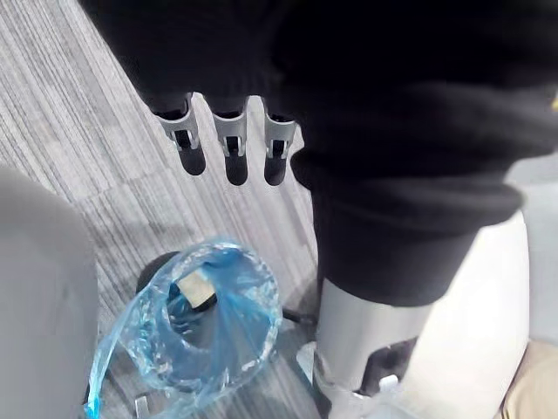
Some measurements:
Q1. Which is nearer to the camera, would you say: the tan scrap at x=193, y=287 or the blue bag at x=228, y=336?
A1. the blue bag

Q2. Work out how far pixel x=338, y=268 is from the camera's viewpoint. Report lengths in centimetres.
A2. about 6.3cm

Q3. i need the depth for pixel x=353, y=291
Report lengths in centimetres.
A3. about 6.4cm

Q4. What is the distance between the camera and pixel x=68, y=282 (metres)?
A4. about 0.133m

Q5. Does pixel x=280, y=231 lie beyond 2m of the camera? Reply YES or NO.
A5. NO

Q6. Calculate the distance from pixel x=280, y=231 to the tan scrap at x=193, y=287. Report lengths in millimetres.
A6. about 308mm

